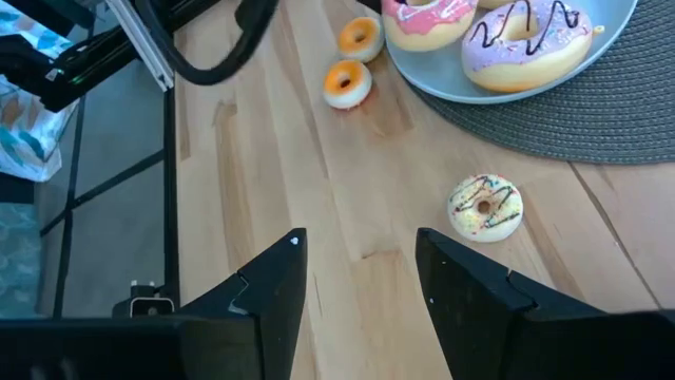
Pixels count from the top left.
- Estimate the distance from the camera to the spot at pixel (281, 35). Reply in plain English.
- The spot at pixel (281, 35) sits about 409 mm away.
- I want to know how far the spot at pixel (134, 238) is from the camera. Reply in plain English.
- It's roughly 1701 mm from the lens.
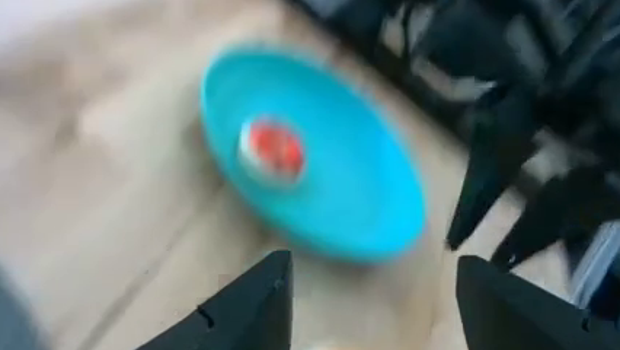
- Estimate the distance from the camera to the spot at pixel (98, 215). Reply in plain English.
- The spot at pixel (98, 215) sits about 250 mm away.
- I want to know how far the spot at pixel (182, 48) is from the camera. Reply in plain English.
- It's roughly 378 mm from the lens.
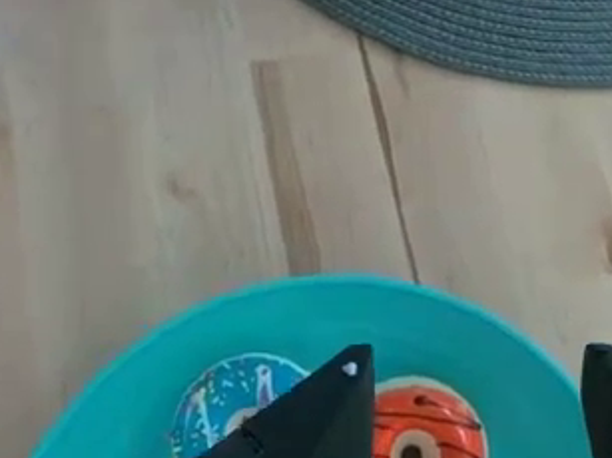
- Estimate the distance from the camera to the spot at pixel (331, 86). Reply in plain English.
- The spot at pixel (331, 86) sits about 261 mm away.
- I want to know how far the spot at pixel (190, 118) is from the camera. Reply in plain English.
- It's roughly 258 mm from the lens.
